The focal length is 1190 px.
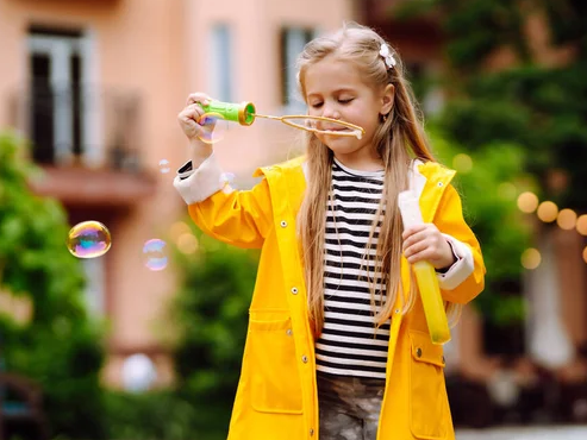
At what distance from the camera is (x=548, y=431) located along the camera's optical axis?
548 inches

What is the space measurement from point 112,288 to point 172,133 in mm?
2348

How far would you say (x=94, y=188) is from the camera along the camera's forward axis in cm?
1587

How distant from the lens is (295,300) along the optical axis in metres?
3.31

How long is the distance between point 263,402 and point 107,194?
12.9 metres

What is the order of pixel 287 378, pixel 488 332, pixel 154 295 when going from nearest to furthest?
pixel 287 378 < pixel 154 295 < pixel 488 332

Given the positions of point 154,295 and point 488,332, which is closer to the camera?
point 154,295

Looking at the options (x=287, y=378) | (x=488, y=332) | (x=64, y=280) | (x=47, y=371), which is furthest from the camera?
(x=488, y=332)

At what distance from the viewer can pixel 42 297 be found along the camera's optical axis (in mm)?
8946

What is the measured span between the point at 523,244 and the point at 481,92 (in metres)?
3.62

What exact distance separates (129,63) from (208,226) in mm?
13810

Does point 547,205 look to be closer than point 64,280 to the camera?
No

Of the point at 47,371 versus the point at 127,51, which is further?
the point at 127,51

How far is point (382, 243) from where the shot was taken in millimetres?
3398

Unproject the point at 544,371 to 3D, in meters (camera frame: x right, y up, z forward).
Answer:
(3.51, -2.12, 16.54)

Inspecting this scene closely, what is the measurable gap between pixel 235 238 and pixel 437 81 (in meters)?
15.1

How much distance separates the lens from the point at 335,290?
339 centimetres

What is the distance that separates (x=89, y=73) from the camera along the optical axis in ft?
55.1

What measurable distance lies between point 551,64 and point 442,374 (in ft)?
52.8

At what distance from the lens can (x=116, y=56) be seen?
55.2 ft

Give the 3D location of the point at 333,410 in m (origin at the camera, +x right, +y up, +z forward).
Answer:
(0.12, -0.54, 3.37)

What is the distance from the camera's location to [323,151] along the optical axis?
3.60 meters

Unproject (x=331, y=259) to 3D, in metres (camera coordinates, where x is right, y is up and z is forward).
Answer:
(0.11, -0.11, 3.41)
